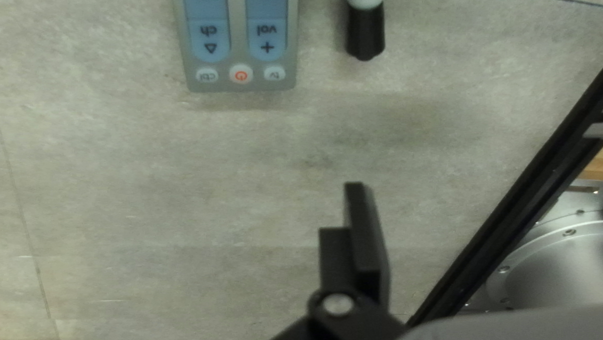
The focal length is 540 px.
1. I'm trying to figure out if the remote at (240, 28) or the point at (286, 111) is closer to the camera. Which?
The remote at (240, 28)
2. Is the distance from the camera to the point at (591, 200) greater than the distance to the point at (592, 126)? Yes or no?
Yes
3. Does the point at (486, 261) lie farther from the camera than the point at (382, 336)? Yes or no?
Yes
